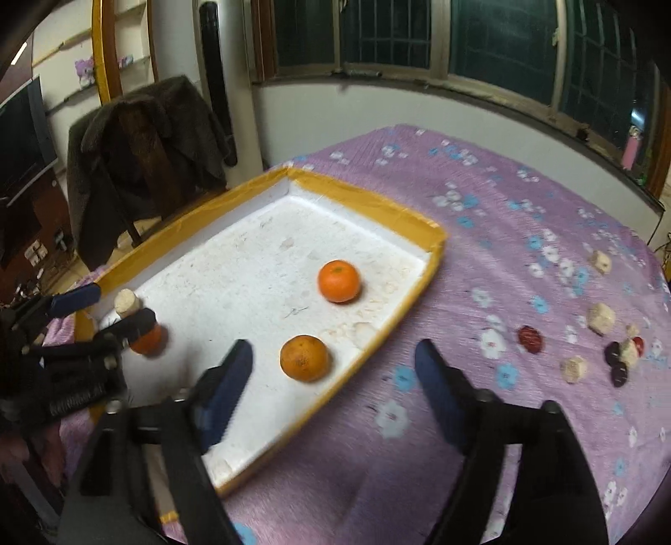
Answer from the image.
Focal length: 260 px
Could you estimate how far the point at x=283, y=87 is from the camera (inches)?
54.1 in

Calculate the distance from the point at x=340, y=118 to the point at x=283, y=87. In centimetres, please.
51.0 cm

